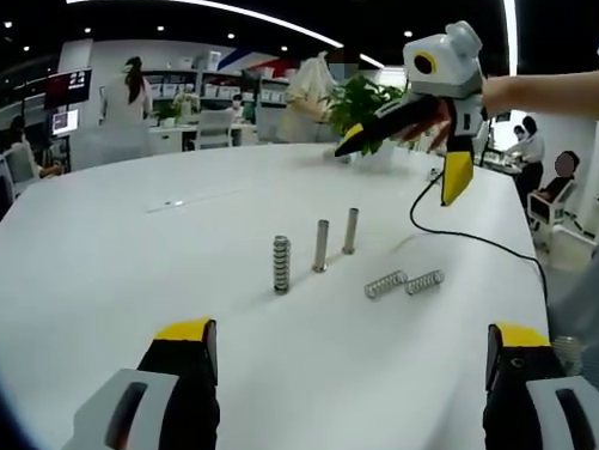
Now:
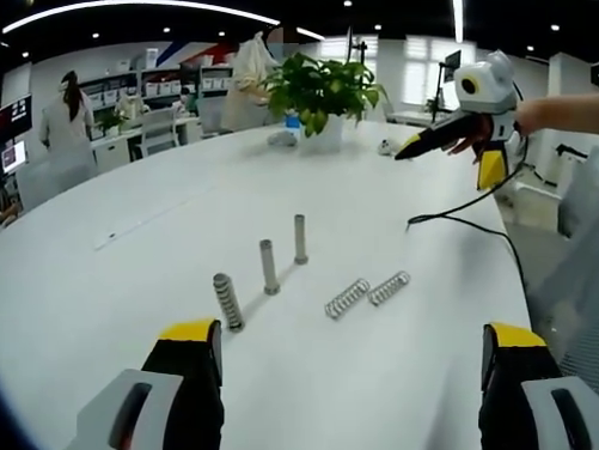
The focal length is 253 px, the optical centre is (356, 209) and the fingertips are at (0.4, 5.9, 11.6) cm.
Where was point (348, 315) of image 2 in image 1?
[385, 298]
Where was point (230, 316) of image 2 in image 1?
[278, 278]
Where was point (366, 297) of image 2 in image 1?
[403, 286]
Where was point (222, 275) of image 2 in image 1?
[283, 237]
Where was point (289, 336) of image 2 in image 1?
[330, 307]
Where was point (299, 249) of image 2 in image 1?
[348, 241]
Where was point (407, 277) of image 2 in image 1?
[441, 275]
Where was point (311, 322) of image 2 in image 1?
[351, 299]
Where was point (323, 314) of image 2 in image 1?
[362, 293]
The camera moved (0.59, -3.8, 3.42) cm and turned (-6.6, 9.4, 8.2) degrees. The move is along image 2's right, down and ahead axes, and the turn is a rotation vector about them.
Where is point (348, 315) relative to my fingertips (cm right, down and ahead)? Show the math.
Match in image 1: (385, 298)
Lens distortion: small
With the camera's turn undone = (385, 298) rotated by (6.6, -9.4, -8.2) degrees = (353, 264)
Parallax in y = 264 - 315 = -51 px
Pixels from centre = 264 - 209 = 55 px
Depth = (focal length * move down - pixels from centre * move ahead) / parallax = (253 * (-3.8) - 55 * 3.42) / (-51) = (-961.4 - 188.1) / (-51) = -1149.5 / (-51) = 22.5 cm
Right of the camera: about -0.8 cm
Down from the camera: about 10.0 cm
From the fingertips = (right, down, depth) - fingertips = (-0.8, 10.0, 22.5) - (0.4, 5.9, 11.6) = (-1.2, 4.1, 10.9) cm
Is that point where the fingertips would close? no
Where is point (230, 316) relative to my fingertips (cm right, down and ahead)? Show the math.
Match in image 1: (278, 278)
Lens distortion: too large to triangulate
Estimated depth: about 17.6 cm
Right of the camera: about -10.4 cm
Down from the camera: about 8.8 cm
From the fingertips = (right, down, depth) - fingertips = (-10.4, 8.8, 17.6) - (0.4, 5.9, 11.6) = (-10.8, 2.9, 6.0) cm
Is that point where the fingertips would close? no
